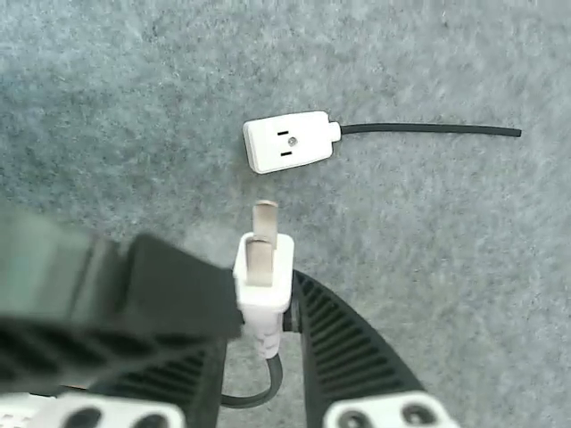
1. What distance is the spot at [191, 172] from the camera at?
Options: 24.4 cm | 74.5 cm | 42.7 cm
24.4 cm
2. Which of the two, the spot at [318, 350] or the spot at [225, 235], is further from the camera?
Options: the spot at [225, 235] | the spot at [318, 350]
the spot at [225, 235]
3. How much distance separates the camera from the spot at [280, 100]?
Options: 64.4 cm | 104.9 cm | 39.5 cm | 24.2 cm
24.2 cm
